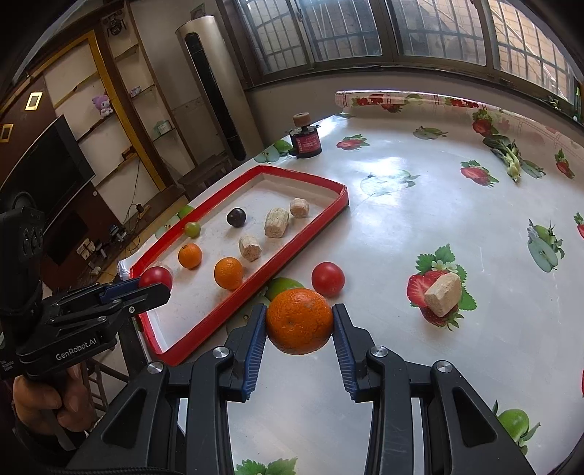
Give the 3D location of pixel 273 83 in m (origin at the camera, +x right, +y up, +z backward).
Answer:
(-0.205, 1.422, -1.508)

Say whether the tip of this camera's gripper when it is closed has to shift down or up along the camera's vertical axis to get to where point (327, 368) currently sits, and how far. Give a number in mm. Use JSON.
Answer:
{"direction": "down", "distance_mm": 61}

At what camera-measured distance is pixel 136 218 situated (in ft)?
5.284

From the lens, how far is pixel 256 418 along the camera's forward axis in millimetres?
150

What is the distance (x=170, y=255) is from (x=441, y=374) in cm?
37.7

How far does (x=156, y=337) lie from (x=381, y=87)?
1553 millimetres

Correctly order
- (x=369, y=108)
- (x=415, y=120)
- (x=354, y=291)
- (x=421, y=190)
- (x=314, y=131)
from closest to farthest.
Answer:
1. (x=354, y=291)
2. (x=421, y=190)
3. (x=314, y=131)
4. (x=415, y=120)
5. (x=369, y=108)

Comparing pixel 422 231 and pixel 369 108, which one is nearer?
pixel 422 231

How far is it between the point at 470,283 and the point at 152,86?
229.1 centimetres

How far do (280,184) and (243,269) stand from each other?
0.634 feet

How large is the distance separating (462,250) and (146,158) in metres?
2.200

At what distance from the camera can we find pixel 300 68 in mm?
1366

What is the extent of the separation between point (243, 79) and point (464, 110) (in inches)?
78.85

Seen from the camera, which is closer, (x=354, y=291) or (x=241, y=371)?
(x=241, y=371)

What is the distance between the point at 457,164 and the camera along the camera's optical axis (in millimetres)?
306

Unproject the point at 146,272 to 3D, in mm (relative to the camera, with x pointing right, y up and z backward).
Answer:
(-134, -19, -167)

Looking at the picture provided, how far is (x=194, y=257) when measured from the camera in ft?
0.914

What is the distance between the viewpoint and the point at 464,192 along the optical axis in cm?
25.8

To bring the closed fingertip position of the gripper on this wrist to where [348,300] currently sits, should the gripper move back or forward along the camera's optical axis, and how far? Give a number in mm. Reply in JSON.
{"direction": "forward", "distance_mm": 78}

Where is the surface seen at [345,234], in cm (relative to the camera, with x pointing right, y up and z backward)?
(5.7, 2.1, -26.5)

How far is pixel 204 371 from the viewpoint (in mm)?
66

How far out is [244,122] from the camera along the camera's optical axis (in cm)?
173.4

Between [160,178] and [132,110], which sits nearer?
[132,110]

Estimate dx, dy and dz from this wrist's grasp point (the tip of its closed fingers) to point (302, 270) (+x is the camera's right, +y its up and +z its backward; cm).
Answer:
(0.4, 1.6, -11.7)

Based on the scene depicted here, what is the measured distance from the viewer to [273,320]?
109mm

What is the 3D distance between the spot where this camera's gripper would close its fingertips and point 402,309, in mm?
110

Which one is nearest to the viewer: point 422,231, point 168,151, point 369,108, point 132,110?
point 422,231
